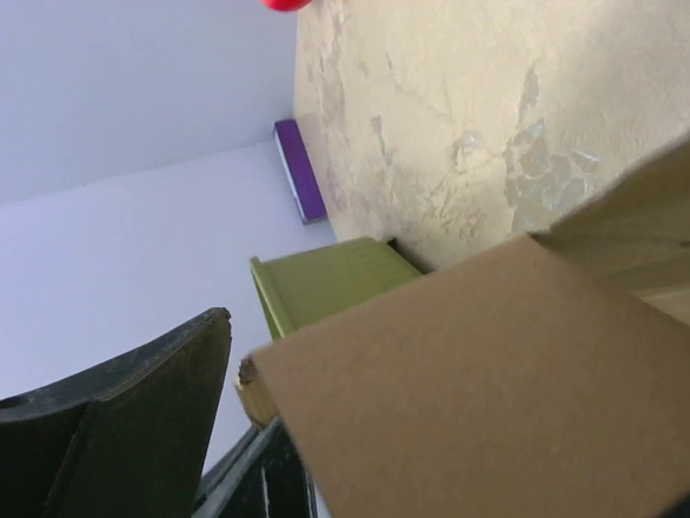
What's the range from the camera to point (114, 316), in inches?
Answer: 30.2 in.
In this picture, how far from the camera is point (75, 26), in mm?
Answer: 530 mm or so.
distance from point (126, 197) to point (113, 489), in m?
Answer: 0.836 m or so.
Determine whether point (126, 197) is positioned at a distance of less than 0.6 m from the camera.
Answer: No.
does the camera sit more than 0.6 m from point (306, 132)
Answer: Yes.
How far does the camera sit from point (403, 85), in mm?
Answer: Point (403, 85) sits about 411 mm away.
